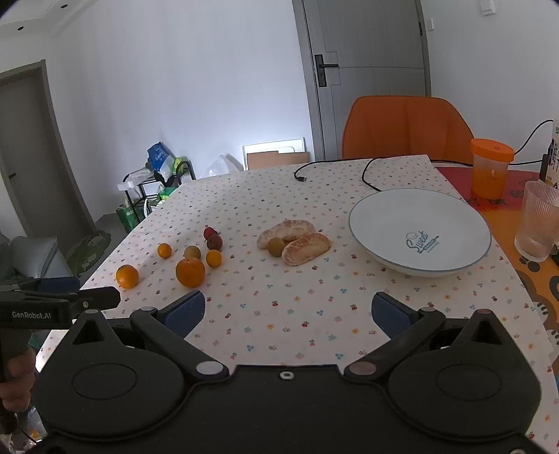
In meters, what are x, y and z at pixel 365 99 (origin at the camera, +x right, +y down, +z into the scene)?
(0.260, -0.436, 0.762)

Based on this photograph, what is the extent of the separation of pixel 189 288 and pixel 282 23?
1780 millimetres

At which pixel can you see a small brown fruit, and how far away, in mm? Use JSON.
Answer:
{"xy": [276, 246], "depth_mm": 364}

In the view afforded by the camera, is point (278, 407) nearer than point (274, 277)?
Yes

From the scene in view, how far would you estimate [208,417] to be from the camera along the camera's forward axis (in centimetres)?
4.0

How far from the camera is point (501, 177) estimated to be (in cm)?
38.2

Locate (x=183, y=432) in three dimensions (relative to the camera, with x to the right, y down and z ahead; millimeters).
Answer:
(-19, 37, 35)

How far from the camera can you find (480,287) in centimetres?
25.0

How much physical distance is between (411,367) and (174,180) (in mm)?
2118

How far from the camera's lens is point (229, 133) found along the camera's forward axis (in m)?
1.825

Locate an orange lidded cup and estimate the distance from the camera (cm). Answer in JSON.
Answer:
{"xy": [491, 168], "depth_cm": 38.2}

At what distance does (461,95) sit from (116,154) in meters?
2.722

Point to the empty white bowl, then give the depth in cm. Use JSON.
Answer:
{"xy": [384, 217], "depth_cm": 38.3}

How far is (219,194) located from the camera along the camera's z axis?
0.599 m

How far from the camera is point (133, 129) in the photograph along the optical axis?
186.0cm

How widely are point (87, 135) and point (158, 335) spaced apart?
2.846m

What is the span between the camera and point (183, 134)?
6.107ft

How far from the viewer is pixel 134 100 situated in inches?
67.53

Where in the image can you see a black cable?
(326, 161)

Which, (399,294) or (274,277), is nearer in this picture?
(399,294)

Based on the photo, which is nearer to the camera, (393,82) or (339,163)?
(339,163)

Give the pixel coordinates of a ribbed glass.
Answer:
[540,220]
